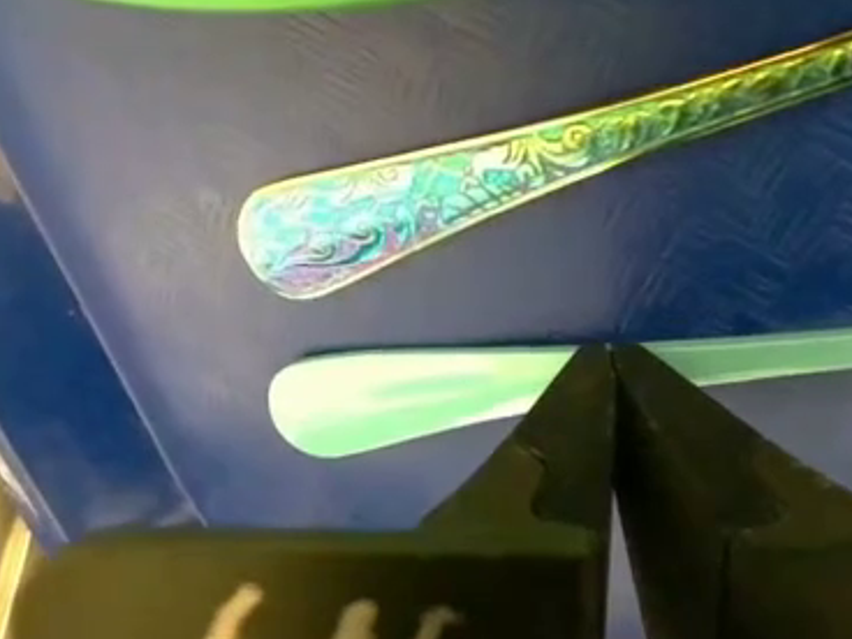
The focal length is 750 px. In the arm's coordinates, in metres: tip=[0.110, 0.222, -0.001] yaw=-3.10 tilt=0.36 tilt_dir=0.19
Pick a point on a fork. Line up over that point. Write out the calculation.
Fork: at (577, 137)
Spot straight below the gripper: (621, 344)
Error right in the image ≈ -0.008 m
Error up in the image ≈ 0.033 m
Image right, in the arm's axes = (cos(yaw), sin(yaw)) = (cos(-3.10), sin(-3.10)) = (-0.999, -0.042)
Image up, in the arm's axes = (-sin(yaw), cos(yaw)) = (0.042, -0.999)
Move = error right * image right + error up * image up = -0.008 * (-0.999, -0.042) + 0.033 * (0.042, -0.999) = (0.009, -0.033) m
New position = tip + move = (0.110, 0.222) + (0.009, -0.033) = (0.119, 0.189) m
Length of the move = sqrt(0.009^2 + (-0.033)^2) = 0.034 m
Lined up before the move (within 0.02 m)? 0.034 >= 0.02, so no
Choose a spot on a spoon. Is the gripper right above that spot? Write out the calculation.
Spoon: at (718, 376)
Spot straight below the gripper: (621, 344)
Error right in the image ≈ 0.015 m
Error up in the image ≈ -0.002 m
Image right, in the arm's axes = (cos(yaw), sin(yaw)) = (cos(-3.10), sin(-3.10)) = (-0.999, -0.042)
Image up, in the arm's axes = (-sin(yaw), cos(yaw)) = (0.042, -0.999)
Move = error right * image right + error up * image up = 0.015 * (-0.999, -0.042) + (-0.002) * (0.042, -0.999) = (-0.015, 0.001) m
New position = tip + move = (0.110, 0.222) + (-0.015, 0.001) = (0.095, 0.223) m
Length of the move = sqrt((-0.015)^2 + 0.001^2) = 0.015 m
Lined up (within 0.02 m)? 0.015 < 0.02, so yes
